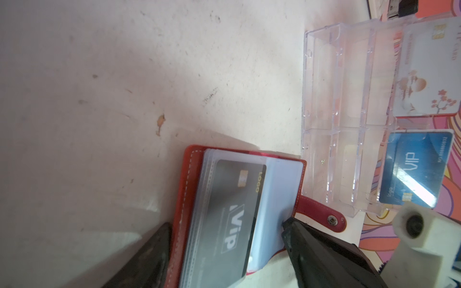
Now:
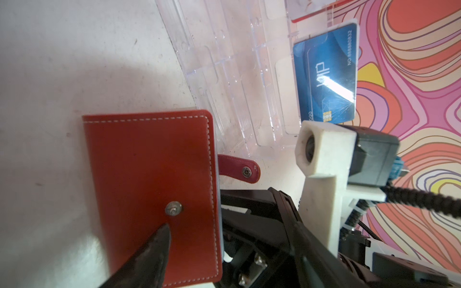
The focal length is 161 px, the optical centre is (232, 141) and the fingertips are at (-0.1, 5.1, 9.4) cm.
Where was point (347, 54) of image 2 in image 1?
[439, 154]
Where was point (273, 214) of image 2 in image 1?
[364, 266]
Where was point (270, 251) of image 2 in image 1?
out of view
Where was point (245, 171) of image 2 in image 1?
[330, 220]
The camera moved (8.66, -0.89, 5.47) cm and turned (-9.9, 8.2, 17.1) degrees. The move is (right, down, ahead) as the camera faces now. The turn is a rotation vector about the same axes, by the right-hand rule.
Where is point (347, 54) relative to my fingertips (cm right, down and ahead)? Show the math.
In image 1: (439, 154)
Lens distortion: small
Without the rotation = (439, 154) rotated by (9.9, -8.2, -17.1) degrees = (384, 76)
Disparity in x = 384 - 347 = 37 px
Pixels from centre = 384 - 232 = 152 px
Depth = (focal length * move right - pixels from centre * move ahead) / disparity = (161 * 8.66 - 152 * 5.47) / 37 = (1394.26 - 831.44) / 37 = 562.82 / 37 = 15.2 cm
Right of the camera: about 10.9 cm
Down from the camera: about -7.7 cm
From the fingertips = (right, down, depth) - fingertips = (10.9, -7.7, 15.2) - (-0.1, 5.1, 9.4) = (11.0, -12.8, 5.8) cm
Between the fingers? no
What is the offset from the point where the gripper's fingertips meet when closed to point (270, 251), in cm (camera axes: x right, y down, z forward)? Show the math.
In image 1: out of view, so can't triangulate
Depth: about 10.2 cm
Right of the camera: about 2.4 cm
Down from the camera: about 6.5 cm
From the fingertips = (right, down, depth) - fingertips = (2.4, 6.5, 10.2) - (-0.1, 5.1, 9.4) = (2.5, 1.4, 0.8) cm
Between the fingers? maybe
